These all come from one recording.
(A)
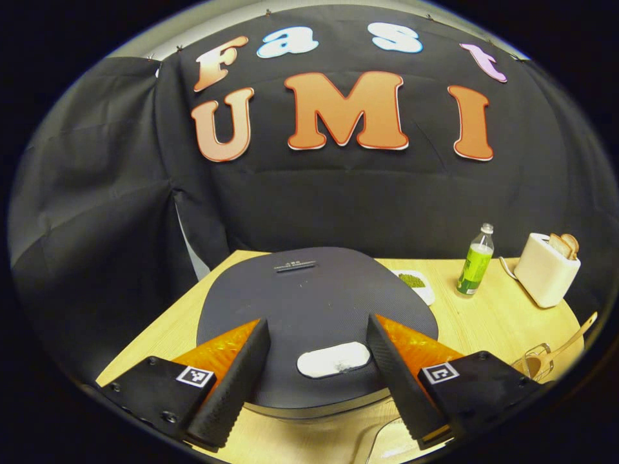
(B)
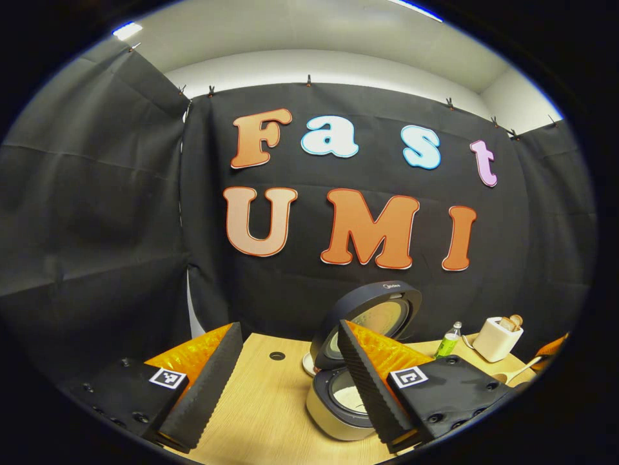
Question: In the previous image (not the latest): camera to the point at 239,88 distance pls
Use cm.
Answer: 54.1cm.

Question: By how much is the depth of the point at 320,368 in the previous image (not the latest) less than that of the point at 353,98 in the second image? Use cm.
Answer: 66.1cm.

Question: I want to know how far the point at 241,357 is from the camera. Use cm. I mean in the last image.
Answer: 57.6cm.

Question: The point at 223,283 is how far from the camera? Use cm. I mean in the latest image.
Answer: 95.2cm.

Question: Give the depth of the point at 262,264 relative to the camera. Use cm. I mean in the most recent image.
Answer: 84.7cm.

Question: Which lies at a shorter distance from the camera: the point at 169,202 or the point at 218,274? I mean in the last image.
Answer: The point at 169,202.

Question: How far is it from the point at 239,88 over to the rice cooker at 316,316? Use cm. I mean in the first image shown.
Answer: 81.9cm.

